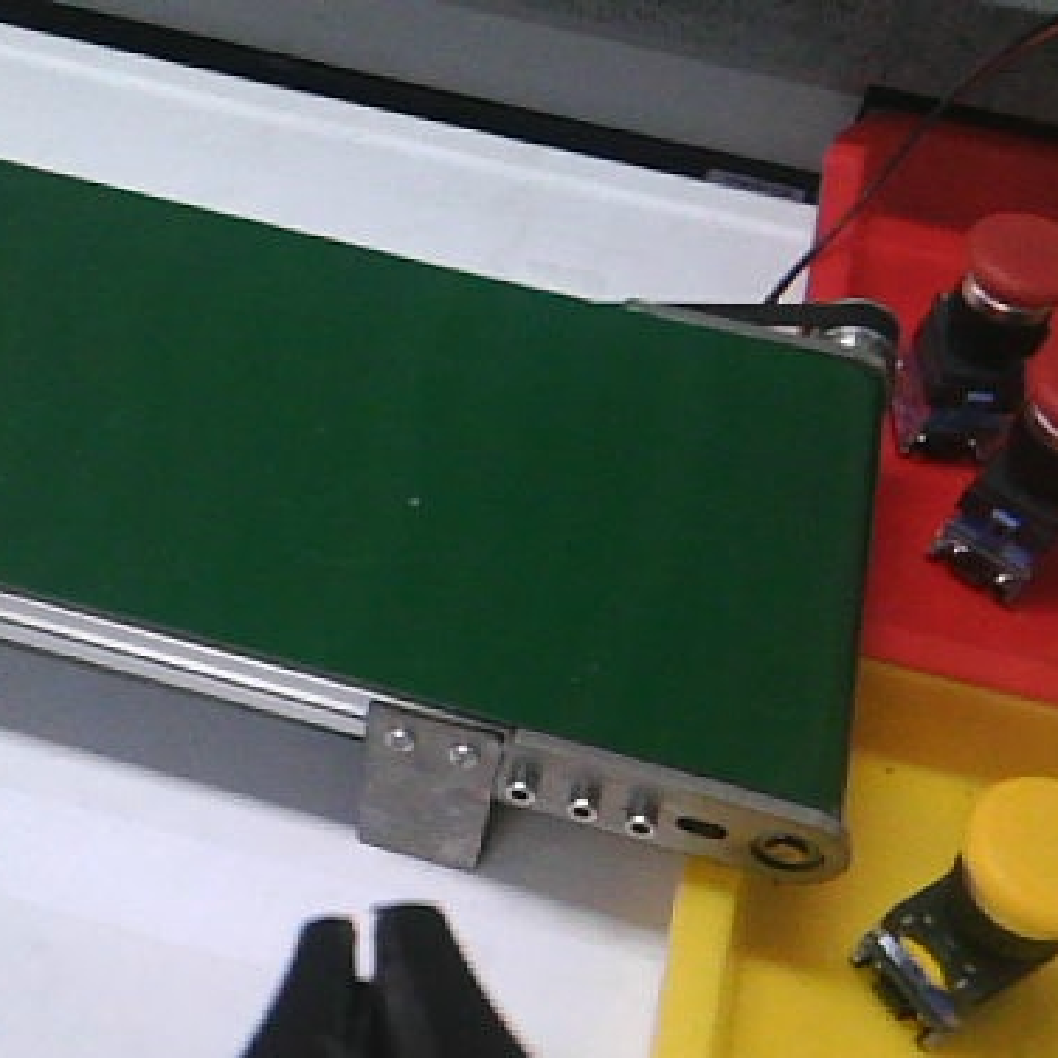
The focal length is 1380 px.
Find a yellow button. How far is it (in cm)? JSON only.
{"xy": [1053, 870], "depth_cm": 29.6}
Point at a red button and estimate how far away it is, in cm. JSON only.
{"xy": [1028, 260], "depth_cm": 41.0}
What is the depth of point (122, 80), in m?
0.57
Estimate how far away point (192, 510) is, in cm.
35.2
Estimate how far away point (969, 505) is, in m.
0.42
